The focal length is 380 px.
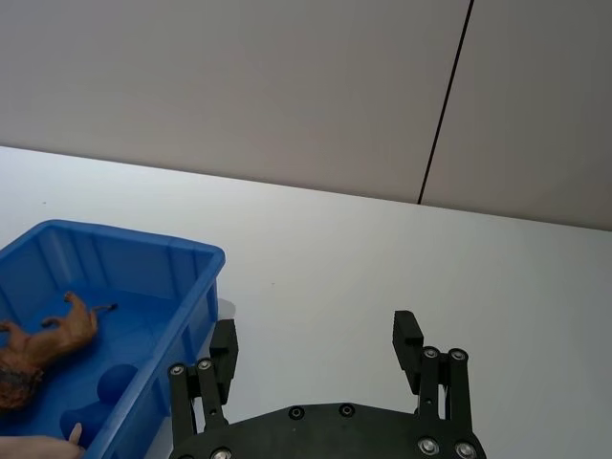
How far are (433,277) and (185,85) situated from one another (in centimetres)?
41.6

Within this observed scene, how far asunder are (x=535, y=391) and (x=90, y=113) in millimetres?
664

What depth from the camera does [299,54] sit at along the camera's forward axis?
476 millimetres

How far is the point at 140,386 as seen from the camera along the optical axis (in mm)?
220

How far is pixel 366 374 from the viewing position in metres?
0.320

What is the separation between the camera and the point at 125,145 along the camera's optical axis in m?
0.596

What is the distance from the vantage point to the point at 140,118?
565 mm

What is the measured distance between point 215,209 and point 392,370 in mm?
307

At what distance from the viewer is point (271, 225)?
487mm

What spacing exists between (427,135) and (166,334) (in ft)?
1.344

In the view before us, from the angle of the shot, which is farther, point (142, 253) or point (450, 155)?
point (450, 155)

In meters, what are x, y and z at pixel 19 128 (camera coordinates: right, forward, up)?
(-0.464, 0.607, 0.165)

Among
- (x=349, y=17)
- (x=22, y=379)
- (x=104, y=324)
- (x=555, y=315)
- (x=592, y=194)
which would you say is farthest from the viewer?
(x=592, y=194)

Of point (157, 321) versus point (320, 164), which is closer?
point (157, 321)

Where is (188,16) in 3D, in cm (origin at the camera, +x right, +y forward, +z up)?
(-14.7, 47.4, 27.1)

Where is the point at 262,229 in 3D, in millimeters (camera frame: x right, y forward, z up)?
(-53, 479, 1)

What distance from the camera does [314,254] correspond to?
44.4cm

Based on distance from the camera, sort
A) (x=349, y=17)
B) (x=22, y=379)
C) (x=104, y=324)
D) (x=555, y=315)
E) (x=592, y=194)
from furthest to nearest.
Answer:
(x=592, y=194)
(x=349, y=17)
(x=555, y=315)
(x=104, y=324)
(x=22, y=379)

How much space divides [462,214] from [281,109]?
29.1 centimetres

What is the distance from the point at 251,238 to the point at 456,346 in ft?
0.839

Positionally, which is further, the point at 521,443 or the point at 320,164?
the point at 320,164

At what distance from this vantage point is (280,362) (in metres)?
0.324

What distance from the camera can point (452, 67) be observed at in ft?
1.483
